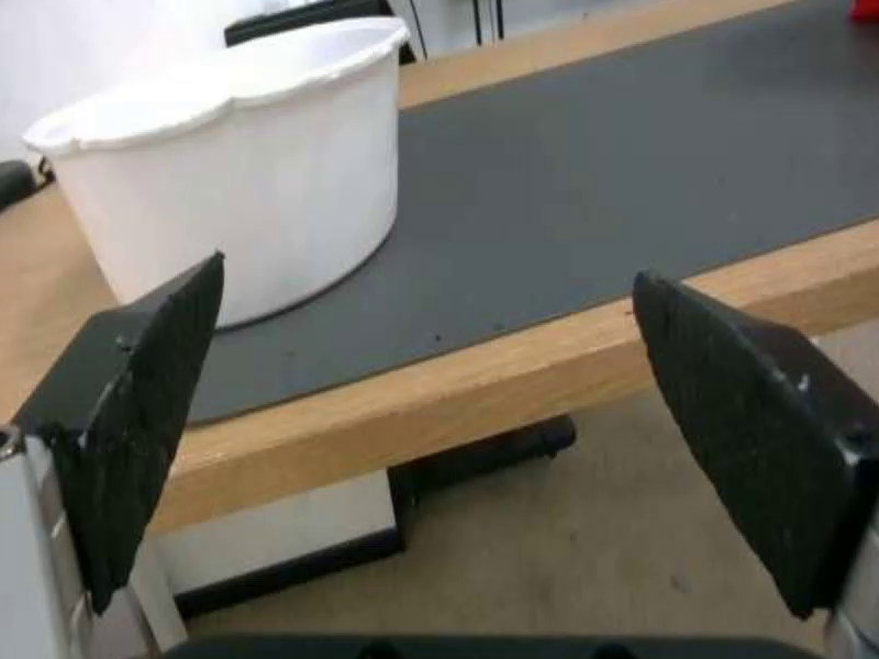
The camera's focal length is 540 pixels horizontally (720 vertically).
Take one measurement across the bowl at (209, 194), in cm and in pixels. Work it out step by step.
Physical size: about 18.3 cm
Edges: (88, 242), (398, 120)
Size in pixels = sqrt((398 - 88)^2 + (242 - 120)^2) = 333 px
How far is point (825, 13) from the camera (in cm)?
57.0
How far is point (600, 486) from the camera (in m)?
1.206
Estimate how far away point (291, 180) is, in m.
0.270
